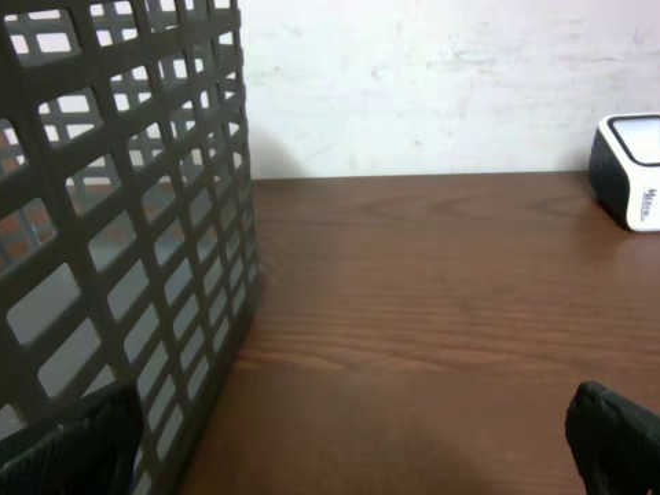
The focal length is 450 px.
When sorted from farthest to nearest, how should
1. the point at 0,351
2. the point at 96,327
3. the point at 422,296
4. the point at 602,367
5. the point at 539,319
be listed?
the point at 422,296 → the point at 539,319 → the point at 602,367 → the point at 96,327 → the point at 0,351

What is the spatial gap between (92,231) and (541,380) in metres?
0.28

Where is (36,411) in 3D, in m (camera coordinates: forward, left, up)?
(0.137, 0.088, -0.049)

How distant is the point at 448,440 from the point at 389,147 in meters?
0.39

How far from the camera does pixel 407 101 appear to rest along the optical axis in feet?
1.76

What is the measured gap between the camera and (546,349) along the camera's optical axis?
12.56 inches

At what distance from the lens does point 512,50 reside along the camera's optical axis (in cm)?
49.2

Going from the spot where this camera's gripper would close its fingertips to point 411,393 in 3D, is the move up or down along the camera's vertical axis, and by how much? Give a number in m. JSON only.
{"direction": "down", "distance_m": 0.065}

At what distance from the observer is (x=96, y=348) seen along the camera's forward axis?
0.16 m

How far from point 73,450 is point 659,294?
0.42m

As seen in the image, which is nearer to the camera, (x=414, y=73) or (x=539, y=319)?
(x=539, y=319)

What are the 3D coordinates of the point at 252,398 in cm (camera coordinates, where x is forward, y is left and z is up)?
(31.0, 5.3, -10.4)

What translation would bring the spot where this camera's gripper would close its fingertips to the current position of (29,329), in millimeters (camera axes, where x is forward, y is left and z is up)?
(43, 94, 9)

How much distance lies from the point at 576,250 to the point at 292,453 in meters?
0.32

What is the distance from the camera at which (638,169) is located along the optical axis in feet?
1.33

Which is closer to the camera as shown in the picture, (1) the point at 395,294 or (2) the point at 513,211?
(1) the point at 395,294

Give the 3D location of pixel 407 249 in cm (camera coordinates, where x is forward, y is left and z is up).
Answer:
(44.8, -7.9, -0.2)

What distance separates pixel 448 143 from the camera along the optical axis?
557mm

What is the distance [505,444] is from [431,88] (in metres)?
0.41

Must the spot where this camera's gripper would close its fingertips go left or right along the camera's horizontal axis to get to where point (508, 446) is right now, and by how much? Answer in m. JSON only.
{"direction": "right", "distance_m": 0.103}

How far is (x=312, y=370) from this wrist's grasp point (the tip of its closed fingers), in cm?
23.9

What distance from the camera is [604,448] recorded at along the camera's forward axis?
7.9 centimetres

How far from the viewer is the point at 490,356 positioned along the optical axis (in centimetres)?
31.9

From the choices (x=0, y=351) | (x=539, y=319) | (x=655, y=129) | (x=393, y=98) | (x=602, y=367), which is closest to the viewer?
(x=0, y=351)

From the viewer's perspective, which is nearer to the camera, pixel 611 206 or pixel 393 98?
pixel 611 206

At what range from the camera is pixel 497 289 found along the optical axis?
0.38 m

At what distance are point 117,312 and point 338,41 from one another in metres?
0.44
